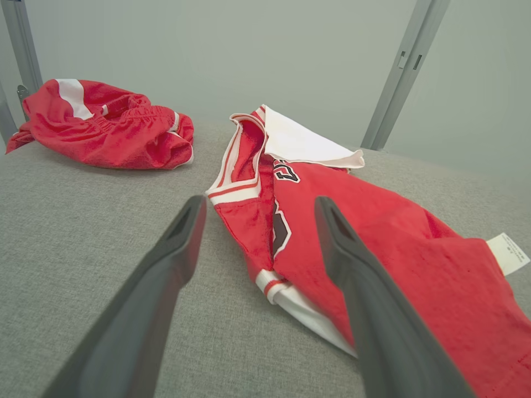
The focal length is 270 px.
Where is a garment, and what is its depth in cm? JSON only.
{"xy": [98, 122], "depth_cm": 33.6}
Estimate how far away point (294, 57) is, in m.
0.679
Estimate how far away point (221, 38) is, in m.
0.674
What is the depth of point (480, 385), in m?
0.142
